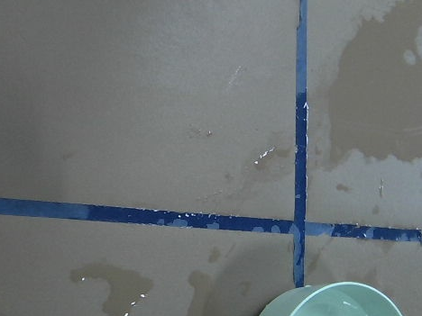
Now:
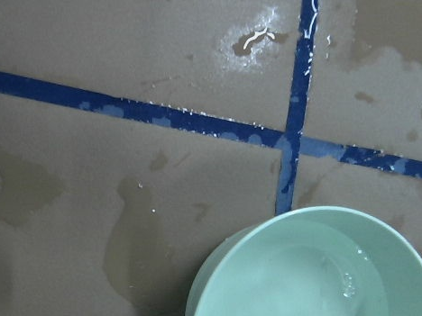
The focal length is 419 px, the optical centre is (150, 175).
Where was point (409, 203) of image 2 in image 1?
[378, 258]
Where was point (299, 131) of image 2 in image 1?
[303, 219]
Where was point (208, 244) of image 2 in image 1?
[252, 310]
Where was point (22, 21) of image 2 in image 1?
[113, 166]
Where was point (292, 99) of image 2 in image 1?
[296, 196]
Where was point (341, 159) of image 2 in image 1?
[332, 234]
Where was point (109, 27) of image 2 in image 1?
[171, 162]
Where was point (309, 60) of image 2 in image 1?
[305, 166]
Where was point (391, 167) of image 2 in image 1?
[364, 235]
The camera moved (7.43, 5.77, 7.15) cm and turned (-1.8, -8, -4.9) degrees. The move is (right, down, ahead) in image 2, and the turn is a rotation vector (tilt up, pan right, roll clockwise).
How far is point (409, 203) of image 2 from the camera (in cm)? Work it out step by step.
In image 1: (378, 258)
Lens distortion: small
Without the rotation = (378, 258) rotated by (1.8, 8, 4.9) degrees = (450, 275)
Disparity in y = 275 - 203 = 72 px
Pixels from centre = 275 - 175 = 100 px
Depth = (focal length * move down - pixels from centre * move ahead) / disparity = (419 * 5.77 - 100 * 7.15) / 72 = (2417.63 - 715) / 72 = 1702.63 / 72 = 23.6 cm
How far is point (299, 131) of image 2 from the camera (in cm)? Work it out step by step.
In image 1: (303, 219)
Lens distortion: small
Without the rotation = (303, 219) rotated by (1.8, 8, 4.9) degrees = (368, 224)
Disparity in y = 224 - 131 = 93 px
Pixels from centre = 224 - 175 = 49 px
Depth = (focal length * move down - pixels from centre * move ahead) / disparity = (419 * 5.77 - 49 * 7.15) / 93 = (2417.63 - 350.35) / 93 = 2067.28 / 93 = 22.2 cm
